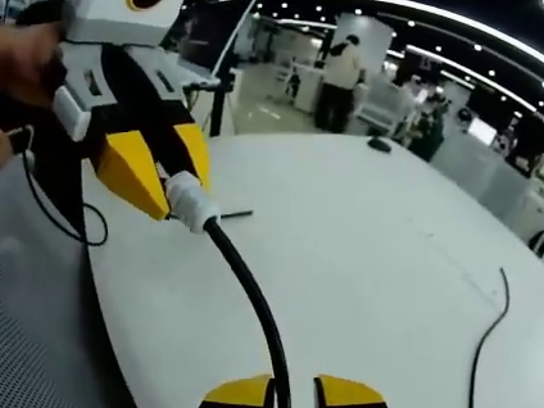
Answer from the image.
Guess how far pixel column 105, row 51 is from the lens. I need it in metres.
0.139 metres.
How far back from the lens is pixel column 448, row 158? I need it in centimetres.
100.5 centimetres.
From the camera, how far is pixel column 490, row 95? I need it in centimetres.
241.5 centimetres.
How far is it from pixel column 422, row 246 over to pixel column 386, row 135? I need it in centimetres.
273.5 centimetres.
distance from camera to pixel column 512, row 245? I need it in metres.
0.656 metres.
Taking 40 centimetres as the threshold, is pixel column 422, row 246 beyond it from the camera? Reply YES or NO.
YES.
